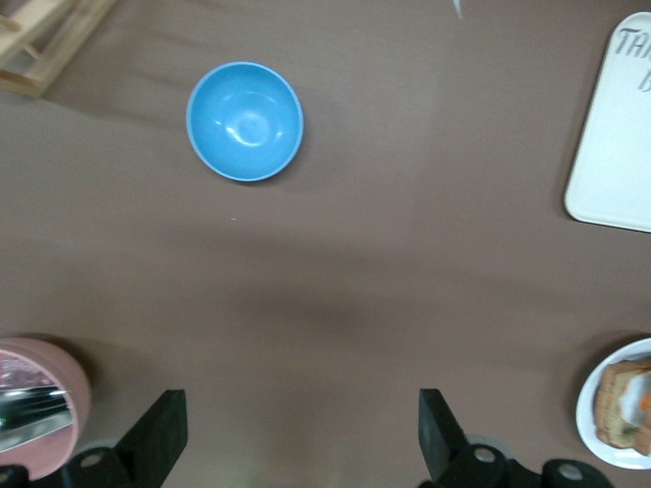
What depth would a depth sensor at the camera report for the pink bowl seen at (41,402) in inches?
=> Approx. 20.9 inches.
Say whether the spot at pixel (2,243) is located less than 13 inches from the camera that shot this. Answer yes or no.
=> No.
Find the distance between the spot at pixel (348,176) and the camera. Answer in inches.
=> Approx. 20.7 inches.
Estimate depth: the spot at pixel (489,104). Answer in inches.
=> Approx. 20.1 inches.
Need to know if the spot at pixel (337,453) is further from the camera than the spot at pixel (327,68). Answer yes or no.
=> Yes.
